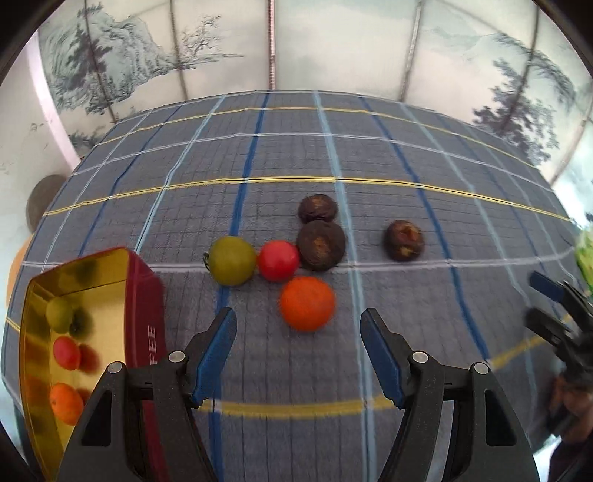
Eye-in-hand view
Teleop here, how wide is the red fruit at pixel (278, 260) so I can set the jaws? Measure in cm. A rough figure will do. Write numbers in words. three centimetres
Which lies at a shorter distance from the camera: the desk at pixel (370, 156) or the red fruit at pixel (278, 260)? the red fruit
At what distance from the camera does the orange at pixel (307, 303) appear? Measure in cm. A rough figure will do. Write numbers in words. fourteen centimetres
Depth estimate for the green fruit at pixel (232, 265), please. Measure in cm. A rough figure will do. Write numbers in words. fifteen centimetres
